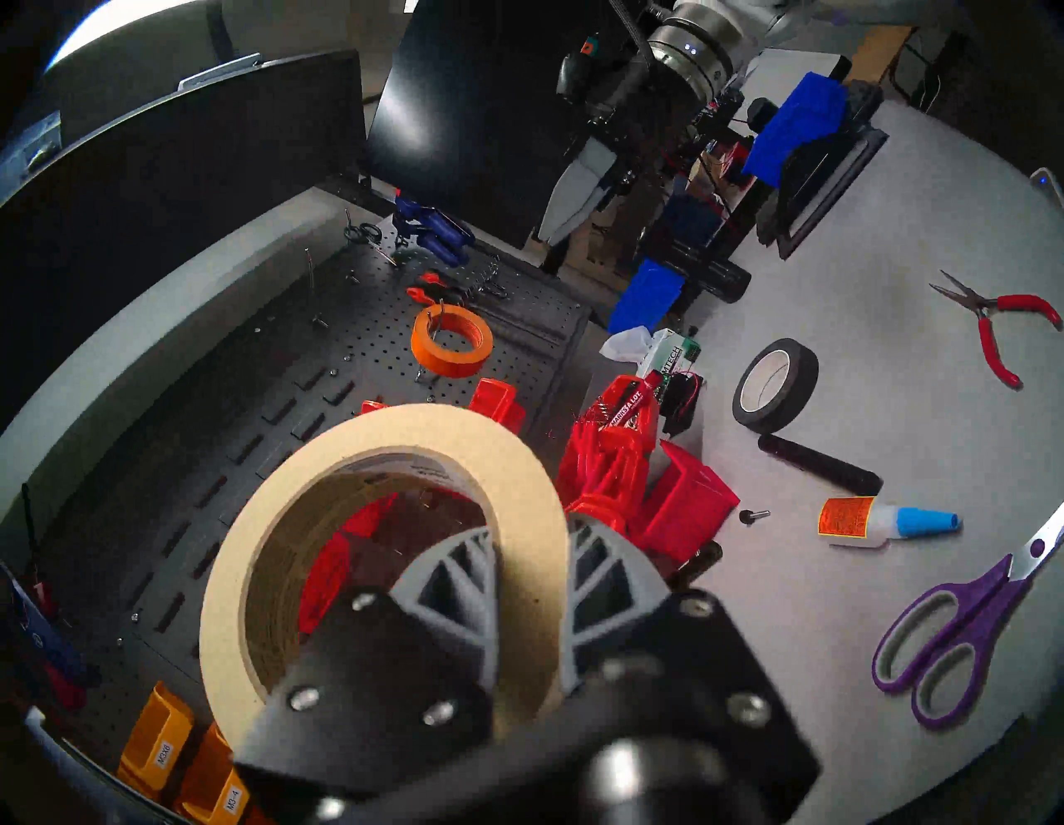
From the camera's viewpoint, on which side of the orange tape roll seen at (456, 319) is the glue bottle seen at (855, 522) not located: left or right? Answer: Left.
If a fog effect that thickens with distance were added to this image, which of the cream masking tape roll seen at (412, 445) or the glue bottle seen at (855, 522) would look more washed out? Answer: The glue bottle.
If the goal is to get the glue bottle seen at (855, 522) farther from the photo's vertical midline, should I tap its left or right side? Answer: Left.
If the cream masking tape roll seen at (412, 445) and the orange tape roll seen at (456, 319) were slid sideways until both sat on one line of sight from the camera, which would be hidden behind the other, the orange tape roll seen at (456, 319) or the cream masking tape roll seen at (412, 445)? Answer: The orange tape roll.
